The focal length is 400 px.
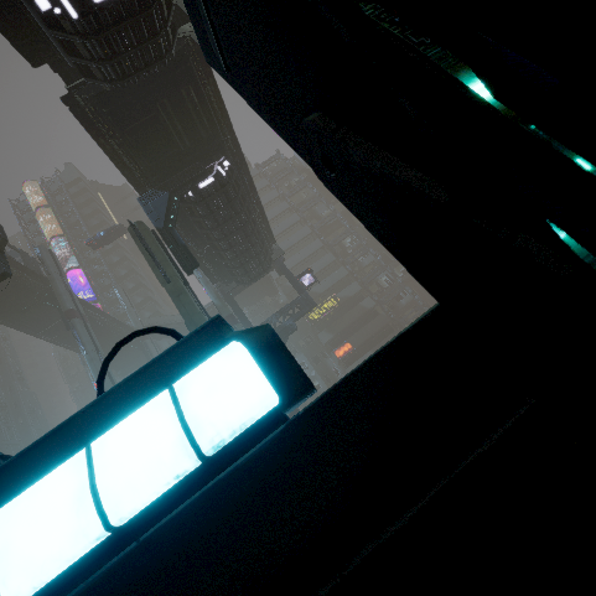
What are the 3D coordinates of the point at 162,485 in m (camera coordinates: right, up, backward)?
(-0.36, -0.50, -1.13)

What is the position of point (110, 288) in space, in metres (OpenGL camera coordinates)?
(-29.93, 1.84, -64.95)

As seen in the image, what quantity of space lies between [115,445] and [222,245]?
2416 cm

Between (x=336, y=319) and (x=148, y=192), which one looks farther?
(x=336, y=319)

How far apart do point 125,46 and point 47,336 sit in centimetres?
3836

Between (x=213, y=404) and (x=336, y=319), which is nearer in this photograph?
(x=213, y=404)

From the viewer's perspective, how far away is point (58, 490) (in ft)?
3.92

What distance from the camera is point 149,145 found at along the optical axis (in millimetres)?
17560

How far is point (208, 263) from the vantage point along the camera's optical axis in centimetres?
2773

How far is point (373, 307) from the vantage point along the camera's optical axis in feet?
180

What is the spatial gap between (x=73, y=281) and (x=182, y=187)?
54.7 meters

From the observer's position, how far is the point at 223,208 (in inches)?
855

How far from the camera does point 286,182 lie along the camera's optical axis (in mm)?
67168

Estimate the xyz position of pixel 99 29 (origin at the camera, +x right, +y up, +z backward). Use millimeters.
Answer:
(-5362, 7278, -10389)

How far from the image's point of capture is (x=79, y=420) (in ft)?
4.23

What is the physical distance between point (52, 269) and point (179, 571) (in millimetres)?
41756

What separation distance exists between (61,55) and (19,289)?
28199mm

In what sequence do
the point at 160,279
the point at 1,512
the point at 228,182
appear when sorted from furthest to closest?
the point at 228,182 → the point at 160,279 → the point at 1,512

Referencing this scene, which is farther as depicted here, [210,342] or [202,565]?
[210,342]

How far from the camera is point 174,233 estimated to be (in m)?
18.4

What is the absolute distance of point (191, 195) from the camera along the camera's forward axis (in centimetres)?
1991

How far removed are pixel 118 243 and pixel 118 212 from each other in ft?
34.5

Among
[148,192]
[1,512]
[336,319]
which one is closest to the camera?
[1,512]
